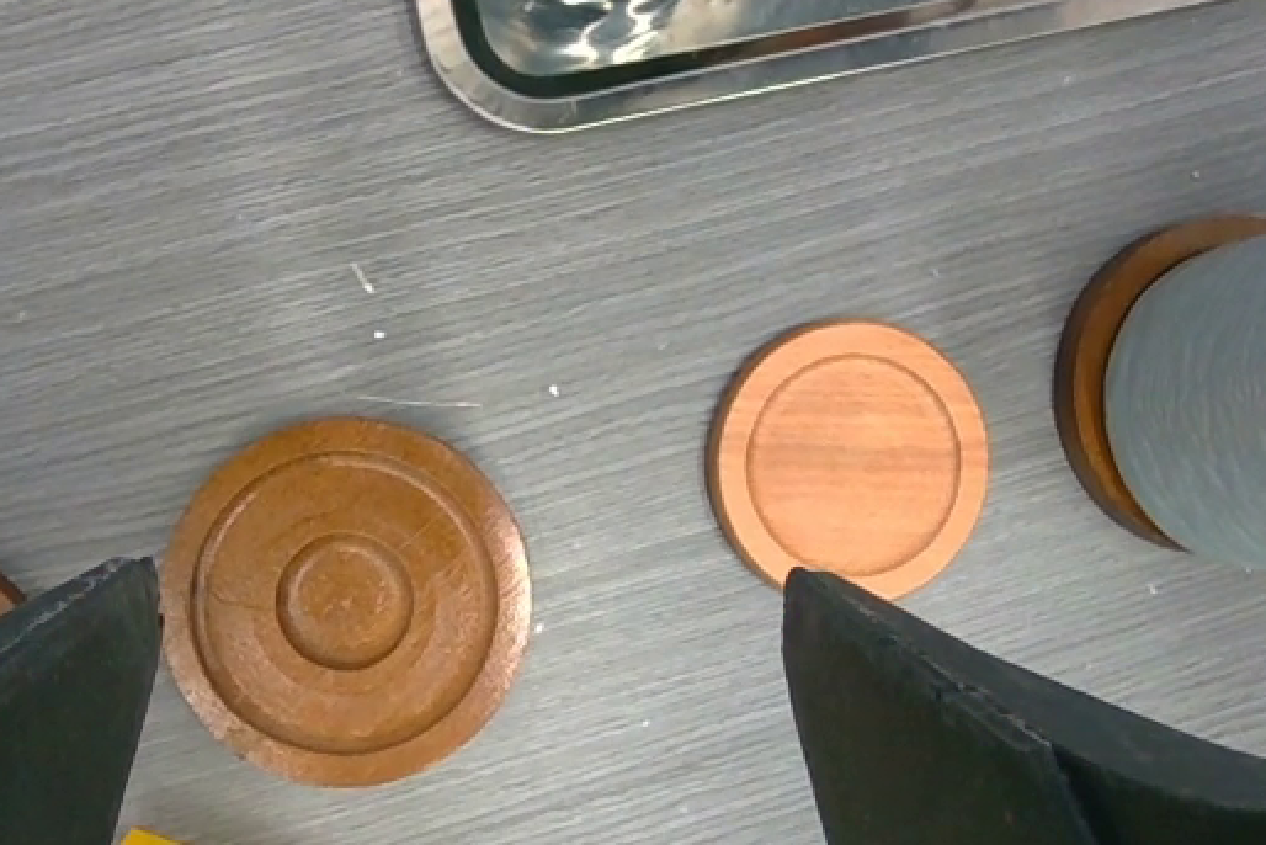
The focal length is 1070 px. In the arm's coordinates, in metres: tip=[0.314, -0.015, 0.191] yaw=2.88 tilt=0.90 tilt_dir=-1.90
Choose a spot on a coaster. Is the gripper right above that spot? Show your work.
Coaster: pixel (1089, 375)
Spot straight below the gripper: (427, 532)
Gap right in the image: about 0.208 m
Gap up in the image: about 0.047 m
Image right, in the arm's axes = (cos(yaw), sin(yaw)) = (cos(2.88), sin(2.88)) = (-0.966, 0.259)
Image up, in the arm's axes = (-sin(yaw), cos(yaw)) = (-0.259, -0.966)
Move = gap right * image right + gap up * image up = 0.208 * (-0.966, 0.259) + 0.047 * (-0.259, -0.966) = (-0.213, 0.008) m
Target = tip + move = (0.314, -0.015) + (-0.213, 0.008) = (0.101, -0.007) m
Distance to move = sqrt((-0.213)^2 + 0.008^2) = 0.213 m
Lined up (within 0.02 m)? 0.213 >= 0.02, so no
